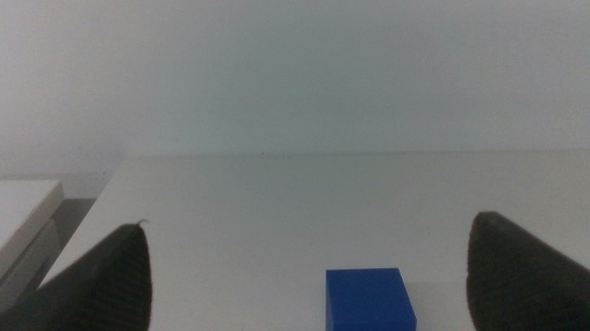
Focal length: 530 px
* **shift to point the jaws at the blue cube:** Right: 5 centimeters, down: 15 centimeters.
* **tool tip to the blue cube along axis:** 18 centimeters.
